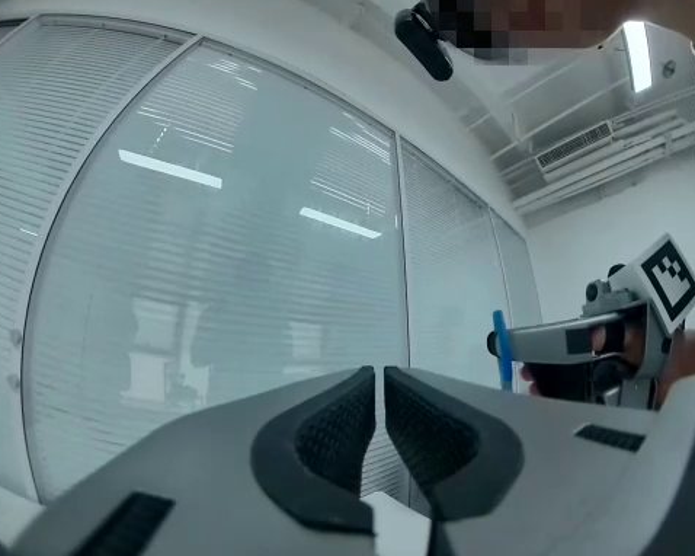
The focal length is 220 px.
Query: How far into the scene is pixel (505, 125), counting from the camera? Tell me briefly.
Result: In this image, the depth of pixel (505, 125) is roughly 1565 millimeters.
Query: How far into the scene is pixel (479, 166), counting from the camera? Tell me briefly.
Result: In this image, the depth of pixel (479, 166) is roughly 1618 millimeters.
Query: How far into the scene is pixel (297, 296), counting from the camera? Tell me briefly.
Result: In this image, the depth of pixel (297, 296) is roughly 579 millimeters.
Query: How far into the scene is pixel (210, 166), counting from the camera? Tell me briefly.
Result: In this image, the depth of pixel (210, 166) is roughly 511 millimeters.
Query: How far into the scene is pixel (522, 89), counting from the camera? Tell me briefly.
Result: In this image, the depth of pixel (522, 89) is roughly 1218 millimeters.
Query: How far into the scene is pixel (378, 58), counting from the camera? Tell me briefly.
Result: In this image, the depth of pixel (378, 58) is roughly 1163 millimeters.
